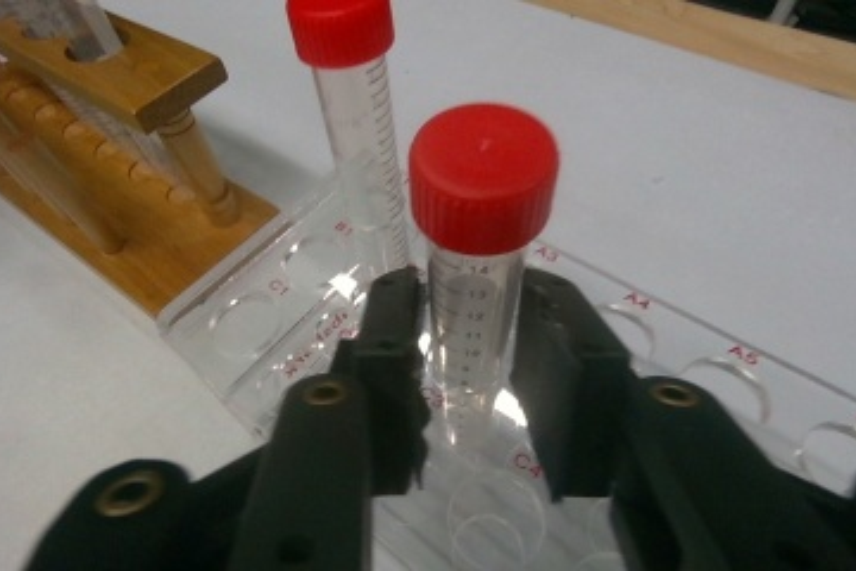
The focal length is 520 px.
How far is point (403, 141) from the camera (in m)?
0.27
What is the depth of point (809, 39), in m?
0.33
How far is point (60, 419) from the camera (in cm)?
19.0
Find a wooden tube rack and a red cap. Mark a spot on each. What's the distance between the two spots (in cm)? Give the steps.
Wooden tube rack: at (181, 222), depth ~ 22.4 cm
Red cap: at (483, 158), depth ~ 5.6 cm
Gap across the image ~ 11.1 cm
Depth gap = 22.4 - 5.6 = 16.8 cm
Distance = sqrt(gap across the image**2 + depth gap**2) = sqrt(11.1**2 + 16.8**2) = 20.1 cm
